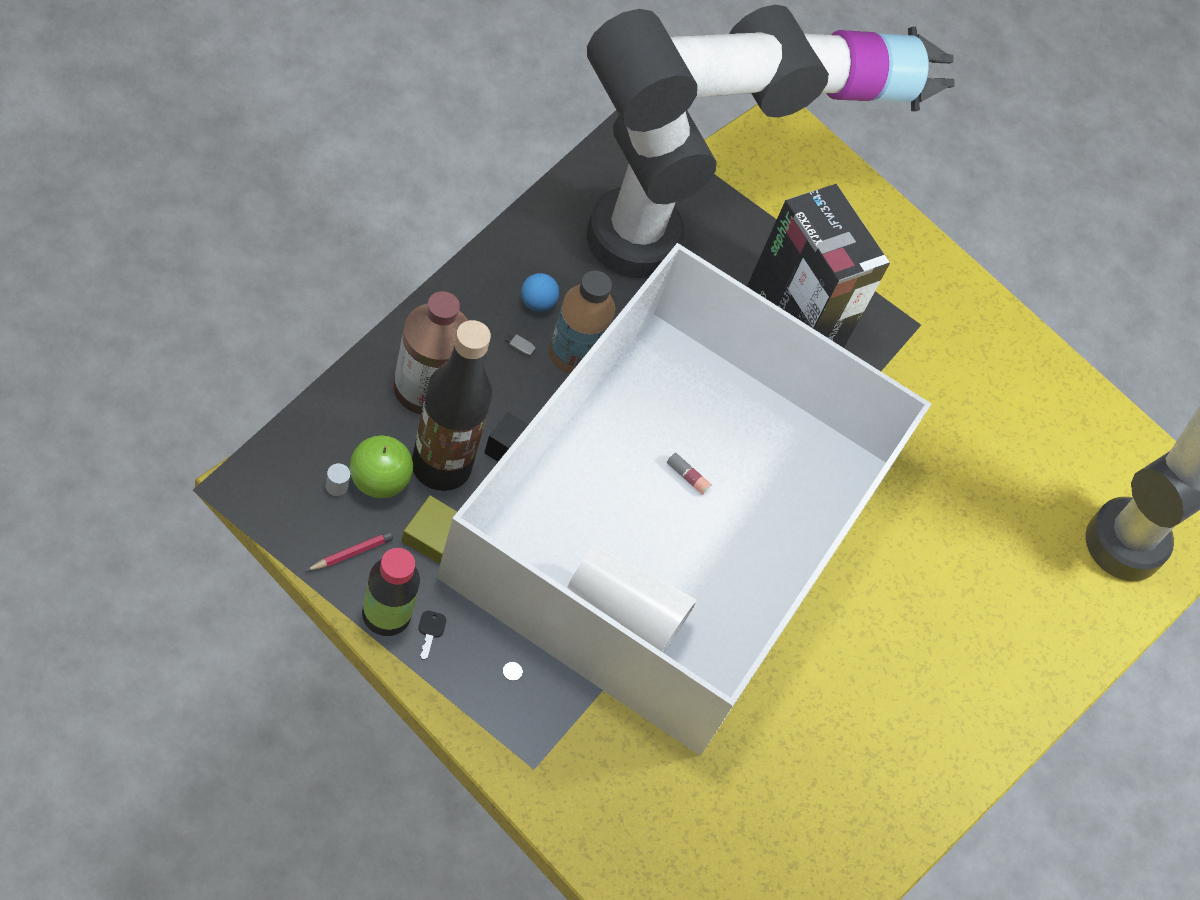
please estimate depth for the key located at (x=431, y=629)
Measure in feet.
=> About 5.9 feet from the camera.
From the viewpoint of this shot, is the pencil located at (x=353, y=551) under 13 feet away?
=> Yes
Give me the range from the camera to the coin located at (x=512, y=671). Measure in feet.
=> It's 5.9 feet away.
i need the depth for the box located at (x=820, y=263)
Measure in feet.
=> About 6.3 feet from the camera.
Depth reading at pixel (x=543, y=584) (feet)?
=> Depth: 5.6 feet.
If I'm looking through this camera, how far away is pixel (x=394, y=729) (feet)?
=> 9.0 feet or so.
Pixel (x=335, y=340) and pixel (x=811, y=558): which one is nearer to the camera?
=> It looks like pixel (x=811, y=558) is nearer.
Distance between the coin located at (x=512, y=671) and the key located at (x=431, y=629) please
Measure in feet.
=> roughly 0.3 feet
